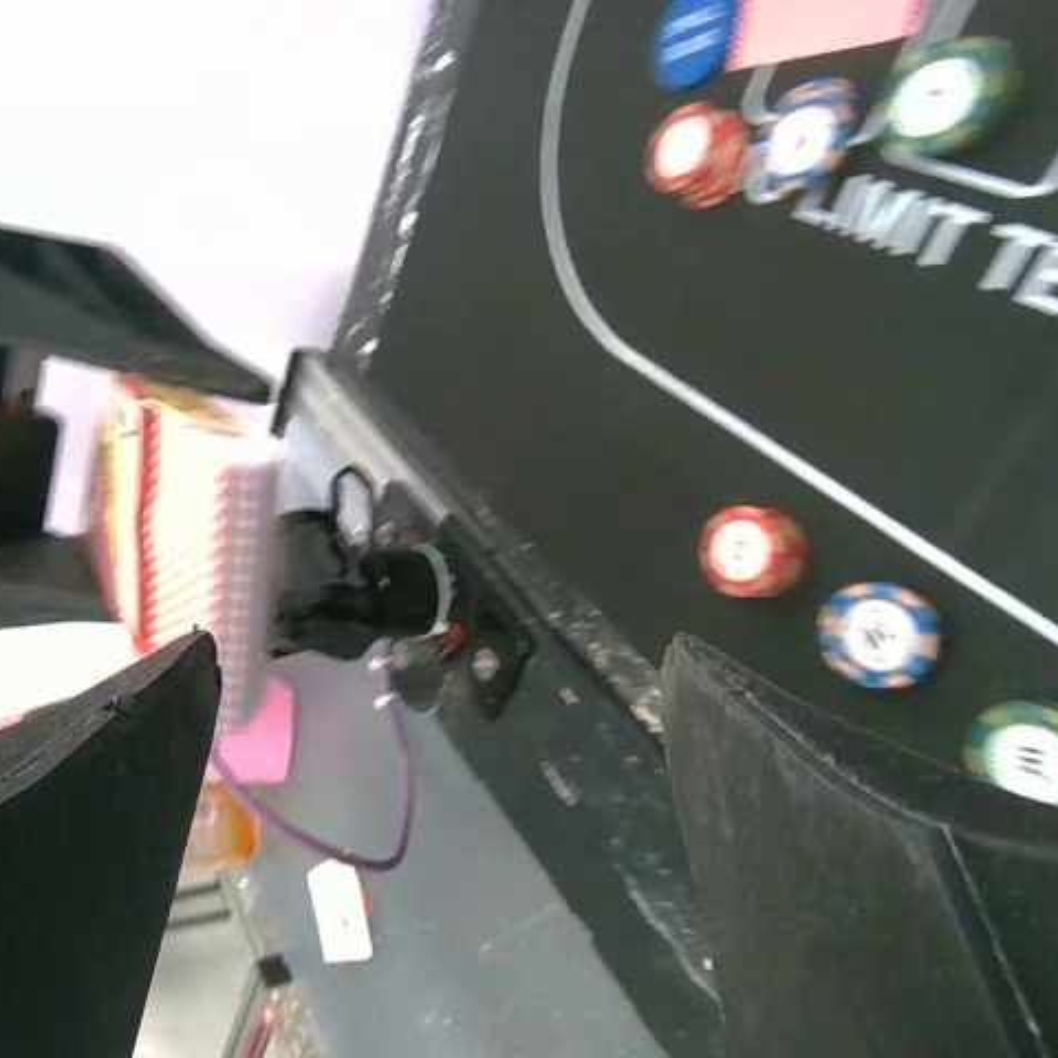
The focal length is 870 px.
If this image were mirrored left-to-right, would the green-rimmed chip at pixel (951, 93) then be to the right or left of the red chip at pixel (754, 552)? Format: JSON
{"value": "left"}
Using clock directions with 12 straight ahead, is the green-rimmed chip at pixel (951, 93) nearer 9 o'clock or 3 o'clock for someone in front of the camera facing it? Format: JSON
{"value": "9 o'clock"}
